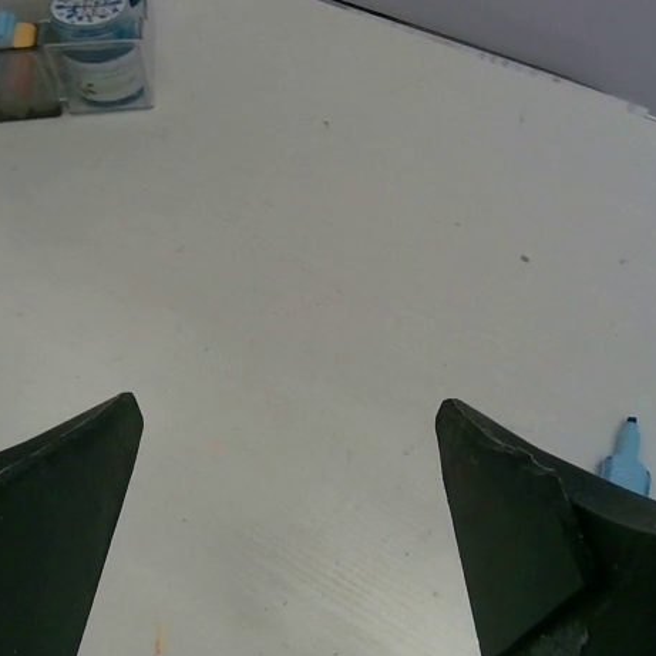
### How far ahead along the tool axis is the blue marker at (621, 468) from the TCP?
Around 6.6cm forward.

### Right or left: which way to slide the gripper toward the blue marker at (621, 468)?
Going by the photo, right.

